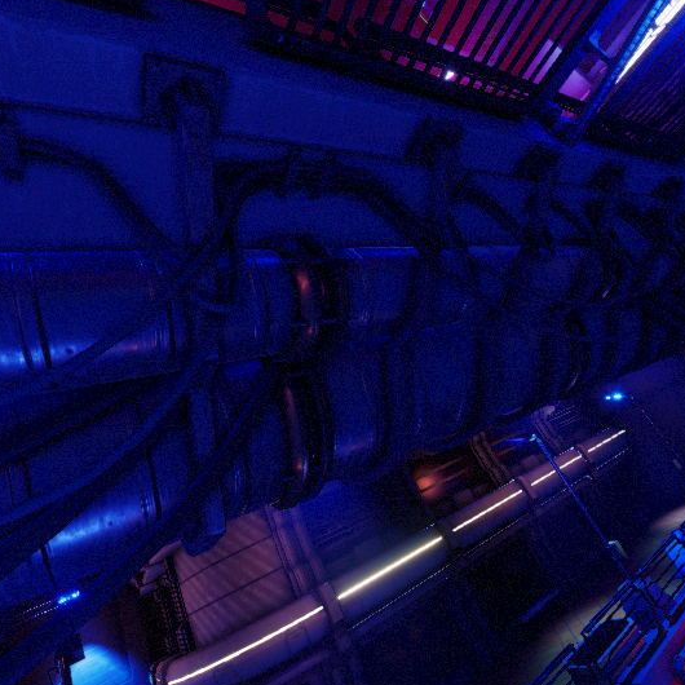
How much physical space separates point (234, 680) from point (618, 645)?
9.64 metres

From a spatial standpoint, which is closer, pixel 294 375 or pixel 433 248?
pixel 433 248

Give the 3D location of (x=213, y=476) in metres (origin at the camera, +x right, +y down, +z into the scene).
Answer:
(-0.93, 0.97, 2.93)

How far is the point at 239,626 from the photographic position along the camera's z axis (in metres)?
12.0

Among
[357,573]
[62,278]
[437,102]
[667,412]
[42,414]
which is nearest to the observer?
[62,278]

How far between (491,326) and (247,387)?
294 centimetres

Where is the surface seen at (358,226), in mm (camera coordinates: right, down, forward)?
(154, -1101, 4036)

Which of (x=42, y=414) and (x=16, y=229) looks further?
(x=42, y=414)

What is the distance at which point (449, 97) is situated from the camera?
362 cm

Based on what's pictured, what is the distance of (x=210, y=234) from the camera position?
95.5 inches

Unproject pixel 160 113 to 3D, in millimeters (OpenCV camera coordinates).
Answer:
(-983, -1233, 2300)

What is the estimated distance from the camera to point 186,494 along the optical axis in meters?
2.79

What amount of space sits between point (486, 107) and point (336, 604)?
1259 cm

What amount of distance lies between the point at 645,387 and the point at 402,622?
1787 cm

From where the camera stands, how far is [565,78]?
437cm

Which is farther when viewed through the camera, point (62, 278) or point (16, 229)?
point (16, 229)

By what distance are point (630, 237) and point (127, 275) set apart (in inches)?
333

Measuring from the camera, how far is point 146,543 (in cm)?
252

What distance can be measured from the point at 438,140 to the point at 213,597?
14041 mm

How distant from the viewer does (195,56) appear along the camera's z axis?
2.23 metres

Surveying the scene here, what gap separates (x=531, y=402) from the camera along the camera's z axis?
622 centimetres

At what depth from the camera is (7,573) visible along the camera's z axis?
2.11m

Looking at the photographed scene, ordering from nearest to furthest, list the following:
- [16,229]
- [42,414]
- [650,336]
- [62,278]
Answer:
[62,278] → [16,229] → [42,414] → [650,336]
